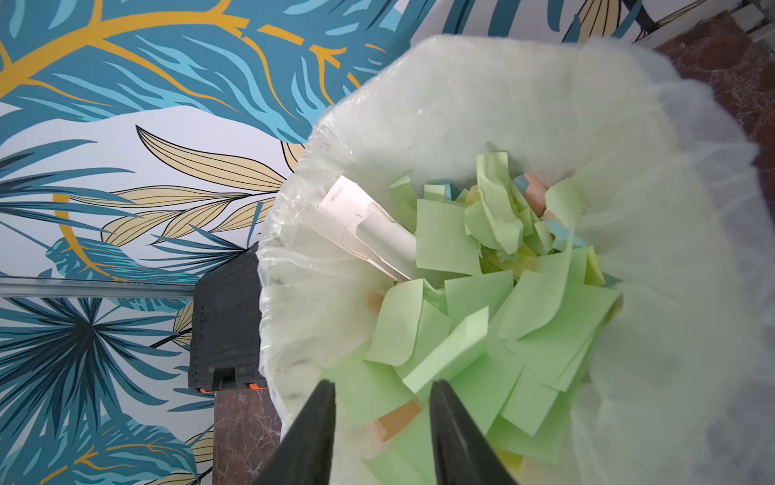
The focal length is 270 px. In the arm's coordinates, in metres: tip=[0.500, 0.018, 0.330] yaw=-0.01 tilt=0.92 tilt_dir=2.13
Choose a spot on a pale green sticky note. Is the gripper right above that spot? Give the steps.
Pale green sticky note: at (448, 249)
Where the gripper would land: (472, 362)
Offset right in the picture ~ -0.018 m
Offset up in the picture ~ 0.073 m
Picture right, in the arm's axes = (cos(yaw), sin(yaw)) = (cos(-0.01), sin(-0.01)) = (1.000, -0.010)
Picture up, in the arm's axes = (-sin(yaw), cos(yaw)) = (0.010, 1.000)
Move = offset right * picture right + offset up * picture up = -0.018 * (1.000, -0.010) + 0.073 * (0.010, 1.000) = (-0.017, 0.073) m
Target = tip + move = (0.500, 0.018) + (-0.017, 0.073) = (0.483, 0.091) m
Distance to move = sqrt((-0.017)**2 + 0.073**2) = 0.075 m
Lined up (within 0.02 m)? 0.075 >= 0.02, so no
